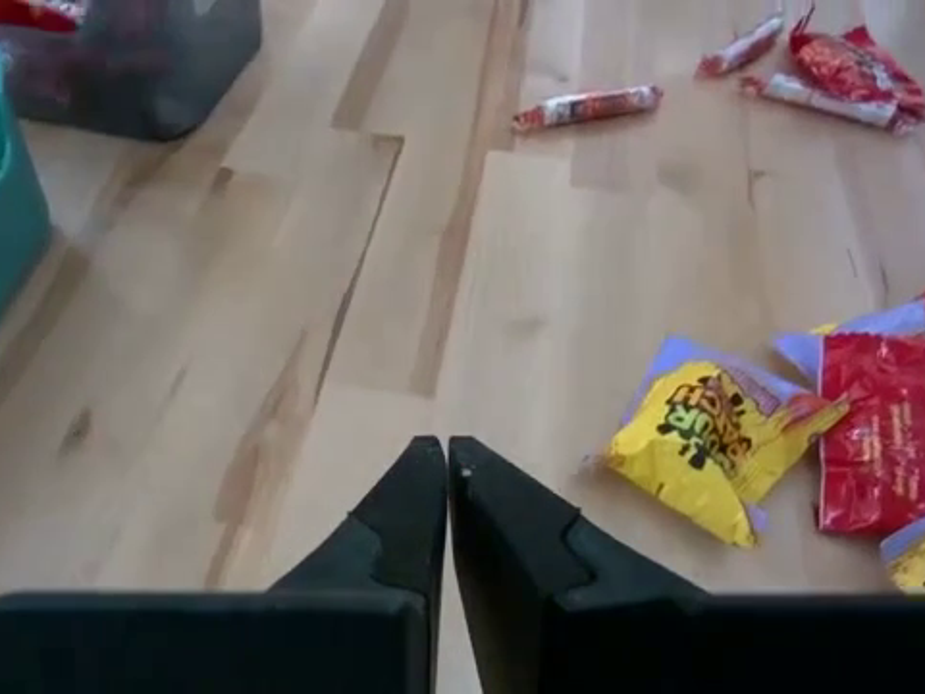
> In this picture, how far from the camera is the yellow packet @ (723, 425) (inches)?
8.3 in
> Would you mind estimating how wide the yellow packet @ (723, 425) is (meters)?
0.054 m
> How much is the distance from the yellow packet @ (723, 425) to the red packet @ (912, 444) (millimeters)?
60 mm
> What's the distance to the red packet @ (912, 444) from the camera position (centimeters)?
20.3 cm
